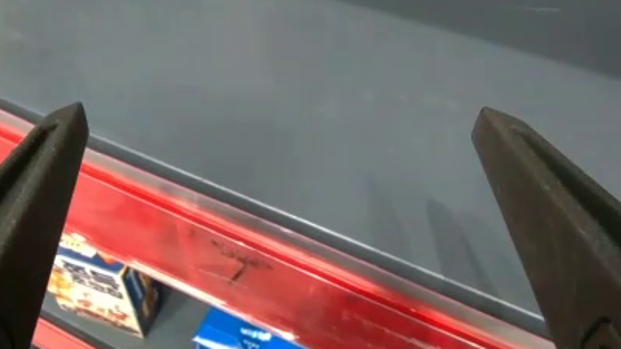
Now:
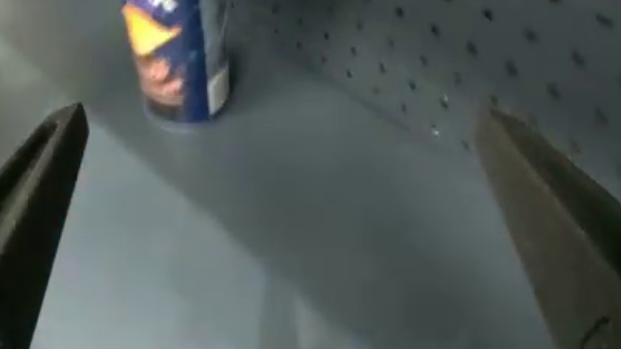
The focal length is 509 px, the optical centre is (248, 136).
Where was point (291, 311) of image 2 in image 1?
[472, 42]
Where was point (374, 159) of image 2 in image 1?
out of view
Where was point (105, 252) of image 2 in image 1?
[198, 43]
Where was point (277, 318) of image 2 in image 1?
[461, 52]
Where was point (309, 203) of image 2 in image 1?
out of view
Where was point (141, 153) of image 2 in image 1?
out of view
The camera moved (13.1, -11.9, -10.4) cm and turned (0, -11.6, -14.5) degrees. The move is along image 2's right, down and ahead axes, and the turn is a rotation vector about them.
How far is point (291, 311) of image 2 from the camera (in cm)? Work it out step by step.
In image 1: (472, 42)
Lens distortion: small
With the camera's turn undone = (472, 42) rotated by (0, 11.6, 14.5) degrees = (628, 111)
Disparity in x = 628 - 291 = 337 px
Pixels from centre = 628 - 248 = 380 px
Depth = (focal length * move right - pixels from centre * move ahead) / disparity = (509 * 13.1 - 380 * (-10.4)) / 337 = (6667.9 - (-3952)) / 337 = 10619.9 / 337 = 31.5 cm
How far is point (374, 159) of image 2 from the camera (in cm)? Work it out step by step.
In image 1: out of view, so can't triangulate
Estimated depth: about 38.2 cm
